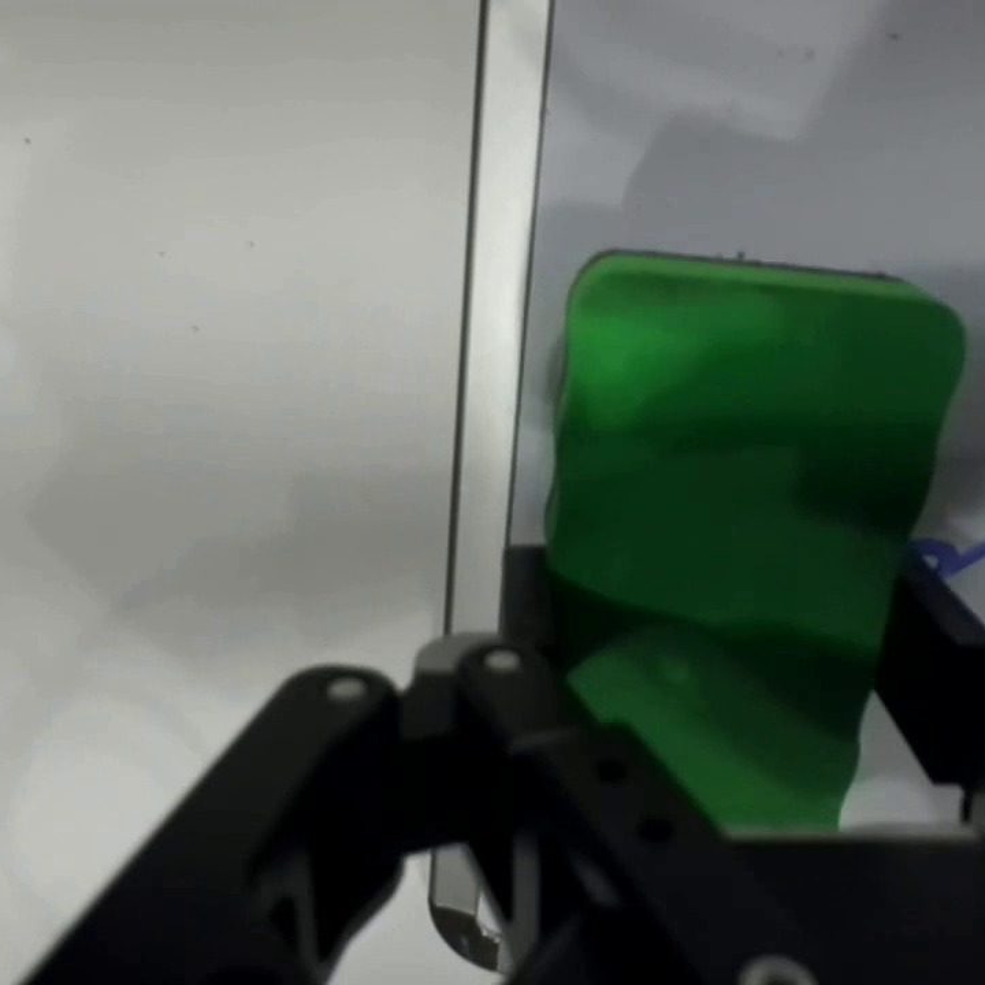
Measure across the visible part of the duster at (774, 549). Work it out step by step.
Actual span ~ 5.5 cm
Opposite edges: (546, 525), (899, 563)
Span in the image = sqrt((899 - 546)**2 + (563 - 525)**2) = 355 px
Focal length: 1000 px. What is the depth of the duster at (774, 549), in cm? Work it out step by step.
Depth = focal length * actual span / span in the image = 1000 * 5.5 / 355 = 15.5 cm
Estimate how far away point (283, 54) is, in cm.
20.0
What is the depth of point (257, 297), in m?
0.219
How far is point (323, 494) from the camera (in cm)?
23.2
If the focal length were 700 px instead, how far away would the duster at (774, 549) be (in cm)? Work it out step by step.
Depth = focal length * actual span / span in the image = 700 * 5.5 / 355 = 10.8 cm
